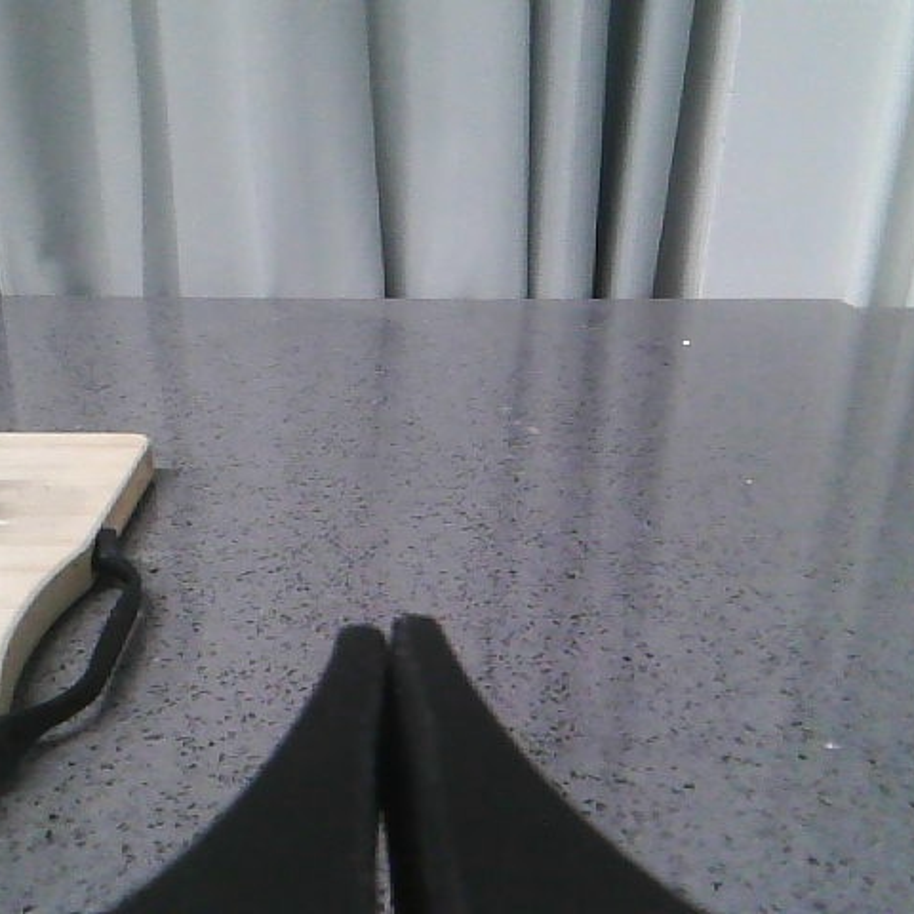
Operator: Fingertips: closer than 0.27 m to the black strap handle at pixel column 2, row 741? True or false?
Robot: True.
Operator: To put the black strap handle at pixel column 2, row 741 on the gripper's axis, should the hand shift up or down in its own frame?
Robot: Down.
